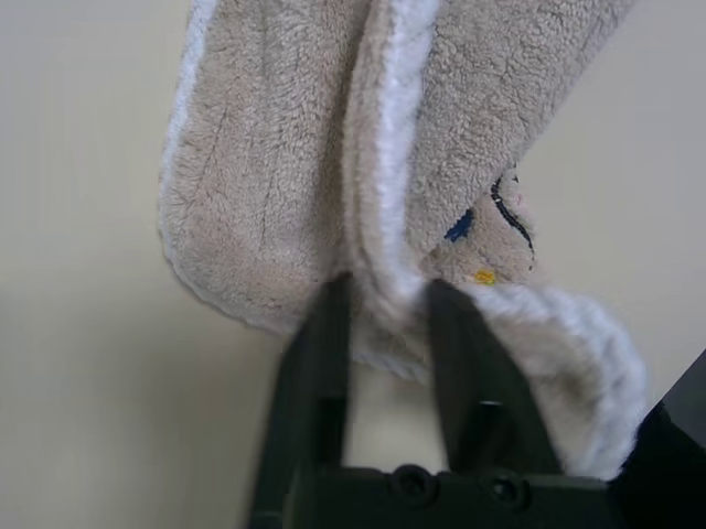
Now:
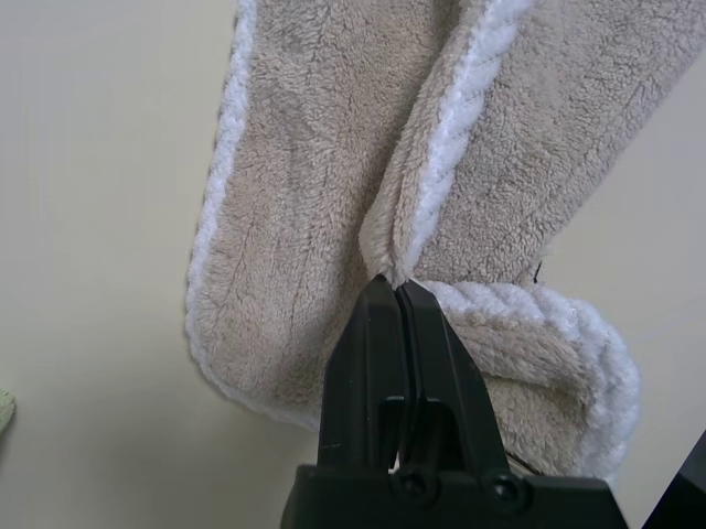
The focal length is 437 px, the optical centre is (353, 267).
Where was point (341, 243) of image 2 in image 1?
[315, 137]
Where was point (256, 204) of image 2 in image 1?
[229, 93]
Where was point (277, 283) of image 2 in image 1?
[250, 183]
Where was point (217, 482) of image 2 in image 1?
[193, 382]
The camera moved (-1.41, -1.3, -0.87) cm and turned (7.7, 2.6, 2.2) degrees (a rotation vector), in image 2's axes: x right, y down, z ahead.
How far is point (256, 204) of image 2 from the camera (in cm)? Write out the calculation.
In image 1: (229, 93)
Lens distortion: small
Without the rotation = (229, 93) rotated by (-7.7, -2.6, -2.2) degrees = (208, 161)
Parallax in x = 208 - 256 = -48 px
Pixels from centre = 208 - 353 = -145 px
Depth = (focal length × move right - pixels from centre × move ahead) / parallax = (437 × (-1.41) - (-145) × (-0.87)) / (-48) = (-616.17 - 126.15) / (-48) = -742.32 / (-48) = 15.5 cm
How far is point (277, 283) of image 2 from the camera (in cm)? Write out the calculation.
In image 1: (250, 183)
Lens distortion: small
Without the rotation = (250, 183) rotated by (-7.7, -2.6, -2.2) degrees = (229, 246)
Parallax in x = 229 - 277 = -48 px
Pixels from centre = 229 - 353 = -124 px
Depth = (focal length × move right - pixels from centre × move ahead) / parallax = (437 × (-1.41) - (-124) × (-0.87)) / (-48) = (-616.17 - 107.88) / (-48) = -724.05 / (-48) = 15.1 cm
